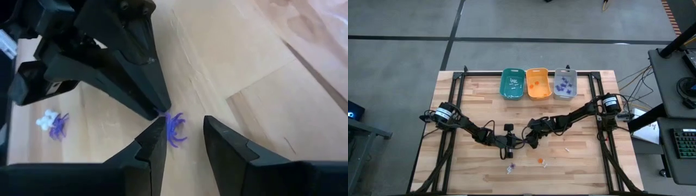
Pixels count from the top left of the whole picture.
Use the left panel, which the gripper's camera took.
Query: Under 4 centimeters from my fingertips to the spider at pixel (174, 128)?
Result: Yes
